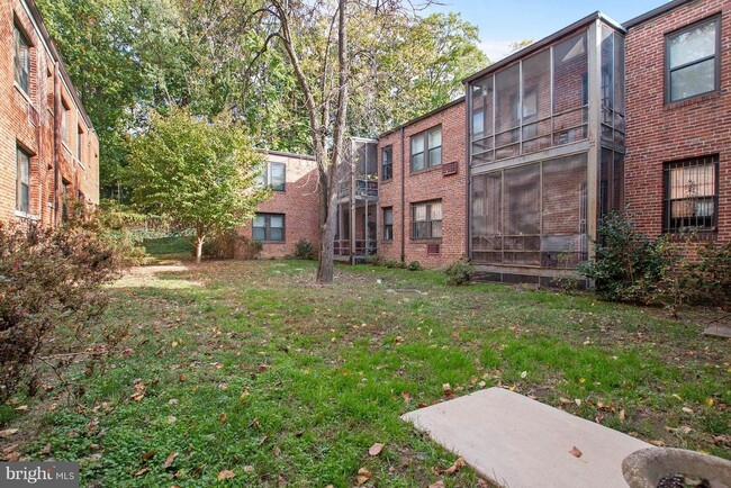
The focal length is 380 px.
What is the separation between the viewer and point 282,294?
8648 millimetres

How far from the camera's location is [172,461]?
7.80 ft

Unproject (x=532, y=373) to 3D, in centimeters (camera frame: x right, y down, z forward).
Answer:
(174, 135, 397)

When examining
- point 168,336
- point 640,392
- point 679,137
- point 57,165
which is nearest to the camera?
point 640,392

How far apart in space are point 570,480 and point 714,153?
9153 millimetres

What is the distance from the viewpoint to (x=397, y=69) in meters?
12.6

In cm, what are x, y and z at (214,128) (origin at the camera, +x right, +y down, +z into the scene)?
(-635, -484, 1600)

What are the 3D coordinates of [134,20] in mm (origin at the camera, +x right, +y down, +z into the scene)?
(-14142, -13660, 23312)

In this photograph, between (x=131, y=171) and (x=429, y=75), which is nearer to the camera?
(x=131, y=171)

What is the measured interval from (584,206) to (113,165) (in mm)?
26497

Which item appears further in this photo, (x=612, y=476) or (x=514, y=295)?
(x=514, y=295)

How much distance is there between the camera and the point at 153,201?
15.1 m

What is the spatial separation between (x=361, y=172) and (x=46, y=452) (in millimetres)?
17417

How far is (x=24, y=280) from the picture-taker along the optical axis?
296 cm

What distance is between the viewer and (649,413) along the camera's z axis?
10.3 feet

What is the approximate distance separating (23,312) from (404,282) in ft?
31.9

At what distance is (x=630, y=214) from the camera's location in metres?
8.77

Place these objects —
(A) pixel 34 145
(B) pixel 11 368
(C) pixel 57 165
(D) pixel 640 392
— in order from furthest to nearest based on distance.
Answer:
(C) pixel 57 165 > (A) pixel 34 145 > (D) pixel 640 392 > (B) pixel 11 368

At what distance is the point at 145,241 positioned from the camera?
24.9 metres

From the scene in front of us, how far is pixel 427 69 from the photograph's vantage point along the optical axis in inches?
990

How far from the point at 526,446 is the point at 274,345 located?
10.5 feet

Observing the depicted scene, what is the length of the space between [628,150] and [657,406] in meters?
8.33

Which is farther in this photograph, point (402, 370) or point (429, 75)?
point (429, 75)
